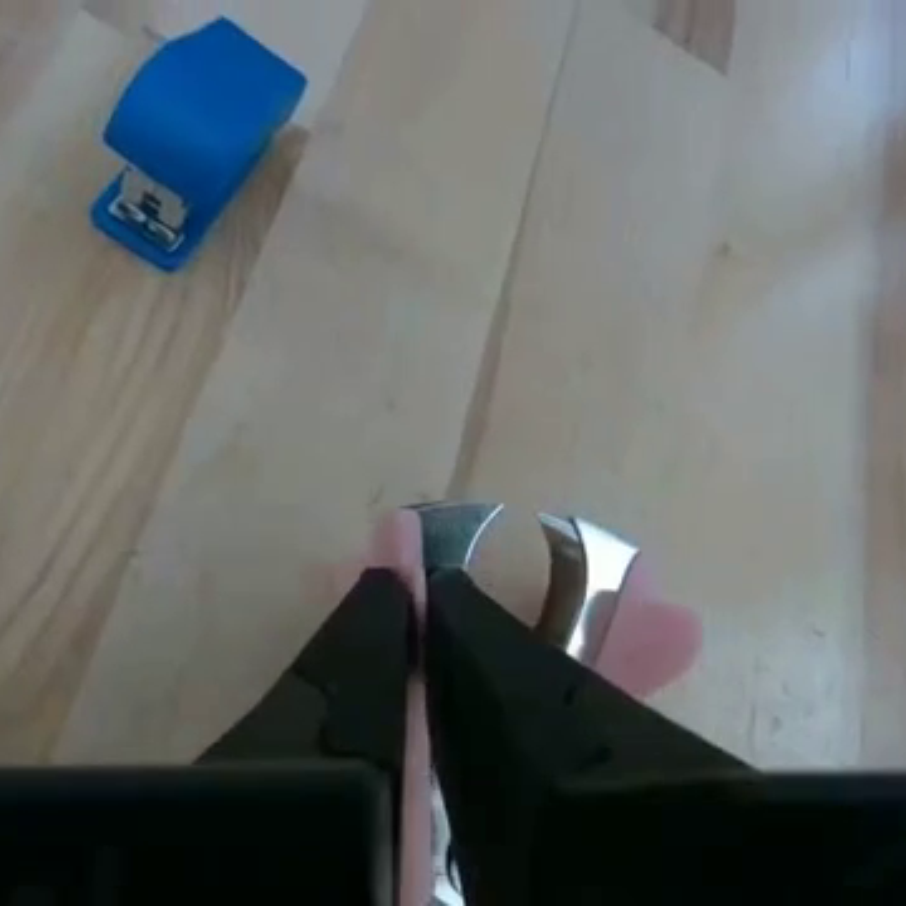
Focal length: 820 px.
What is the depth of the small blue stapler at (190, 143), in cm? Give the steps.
Real size: about 2.0 cm
Edges: (122, 95), (243, 180)
Apparent size = sqrt((243 - 122)^2 + (180 - 95)^2) = 148 px
Depth = focal length * real size / apparent size = 820 * 2.0 / 148 = 11.1 cm
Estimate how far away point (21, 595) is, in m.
0.108
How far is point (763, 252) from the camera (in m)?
0.185
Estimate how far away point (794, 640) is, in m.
0.155
